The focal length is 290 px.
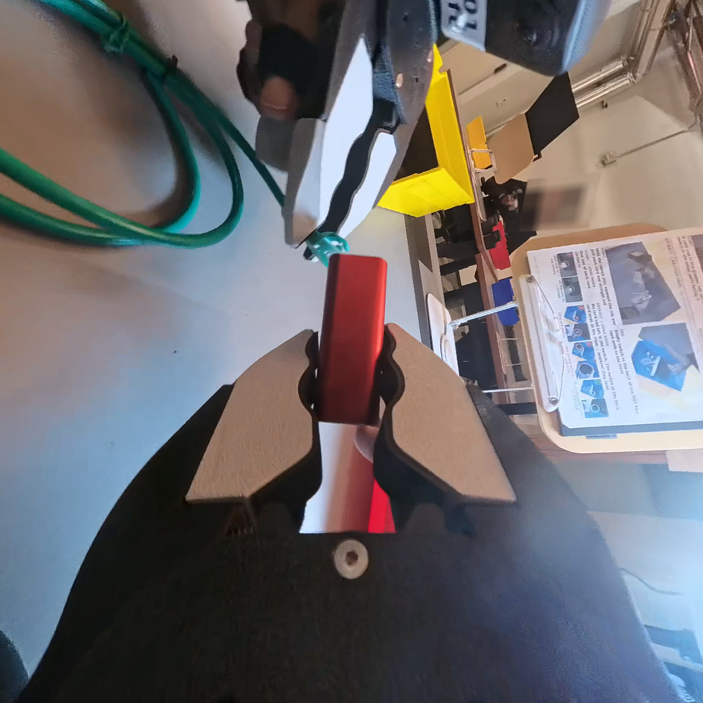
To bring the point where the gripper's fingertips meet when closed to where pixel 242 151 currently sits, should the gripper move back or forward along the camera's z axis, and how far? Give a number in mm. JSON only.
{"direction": "forward", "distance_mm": 48}

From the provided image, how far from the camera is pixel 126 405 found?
0.125 metres

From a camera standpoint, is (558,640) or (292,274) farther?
(292,274)

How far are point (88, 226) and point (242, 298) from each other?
3.10 inches

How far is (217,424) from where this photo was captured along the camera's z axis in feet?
0.262

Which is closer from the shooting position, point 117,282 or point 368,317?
point 368,317

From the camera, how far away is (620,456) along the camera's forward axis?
2.095 meters

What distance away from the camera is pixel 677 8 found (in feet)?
10.675

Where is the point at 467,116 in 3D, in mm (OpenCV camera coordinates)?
(1746, -3528, 4430)

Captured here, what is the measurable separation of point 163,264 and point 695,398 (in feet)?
2.105

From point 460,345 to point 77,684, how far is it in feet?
7.807

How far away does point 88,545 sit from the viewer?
0.352 ft

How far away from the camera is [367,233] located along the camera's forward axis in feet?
1.192

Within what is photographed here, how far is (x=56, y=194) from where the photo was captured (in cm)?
10.2

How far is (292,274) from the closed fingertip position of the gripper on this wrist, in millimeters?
110

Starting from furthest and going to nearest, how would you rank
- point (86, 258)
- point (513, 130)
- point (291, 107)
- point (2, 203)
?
point (513, 130) → point (291, 107) → point (86, 258) → point (2, 203)

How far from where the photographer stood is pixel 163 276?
146 millimetres

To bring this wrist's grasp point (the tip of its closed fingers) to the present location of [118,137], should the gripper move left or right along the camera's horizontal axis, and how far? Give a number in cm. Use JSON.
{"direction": "left", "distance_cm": 11.0}

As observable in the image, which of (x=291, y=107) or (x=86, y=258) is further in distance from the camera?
(x=291, y=107)

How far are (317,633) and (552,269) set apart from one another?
0.565 m

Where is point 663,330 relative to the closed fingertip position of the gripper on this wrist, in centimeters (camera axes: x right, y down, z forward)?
(45.8, -2.3, 28.8)

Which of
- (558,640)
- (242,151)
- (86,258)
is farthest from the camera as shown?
(242,151)

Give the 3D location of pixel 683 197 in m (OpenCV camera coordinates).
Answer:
(3.815, -1.774, 3.390)

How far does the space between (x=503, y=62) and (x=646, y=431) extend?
18.696 feet

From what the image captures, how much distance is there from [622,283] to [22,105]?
638mm

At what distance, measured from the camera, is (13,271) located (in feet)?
0.338

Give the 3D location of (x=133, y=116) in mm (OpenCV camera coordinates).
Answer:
(-109, -117, 147)
